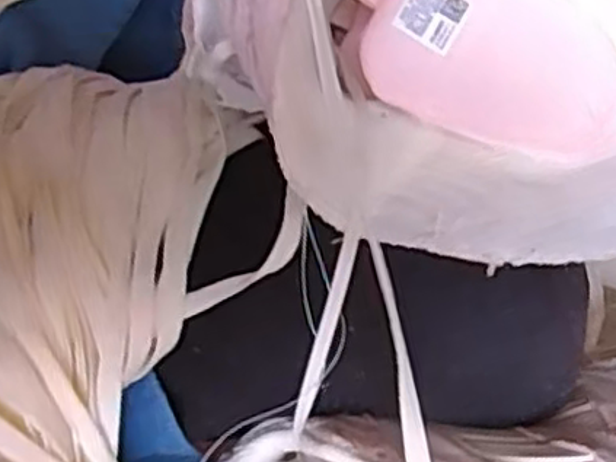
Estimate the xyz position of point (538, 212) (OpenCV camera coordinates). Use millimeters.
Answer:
(88, -7, 320)

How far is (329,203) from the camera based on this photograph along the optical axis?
34.3 centimetres

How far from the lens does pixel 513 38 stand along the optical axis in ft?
1.124

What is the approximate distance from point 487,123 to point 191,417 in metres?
0.165

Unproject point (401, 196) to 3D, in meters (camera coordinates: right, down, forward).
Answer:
(0.039, -0.014, 0.350)

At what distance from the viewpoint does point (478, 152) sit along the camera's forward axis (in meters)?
0.347

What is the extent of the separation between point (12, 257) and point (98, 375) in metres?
0.051

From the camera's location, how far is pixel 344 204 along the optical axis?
0.345m

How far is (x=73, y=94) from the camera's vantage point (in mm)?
363

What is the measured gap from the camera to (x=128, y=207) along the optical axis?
1.103 feet

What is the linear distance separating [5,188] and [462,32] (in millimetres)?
181

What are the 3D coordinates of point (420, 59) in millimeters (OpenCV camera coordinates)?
(47, -70, 351)

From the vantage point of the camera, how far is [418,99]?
35.0 cm

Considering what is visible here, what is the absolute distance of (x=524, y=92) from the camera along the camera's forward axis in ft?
1.119

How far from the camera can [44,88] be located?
1.190 ft
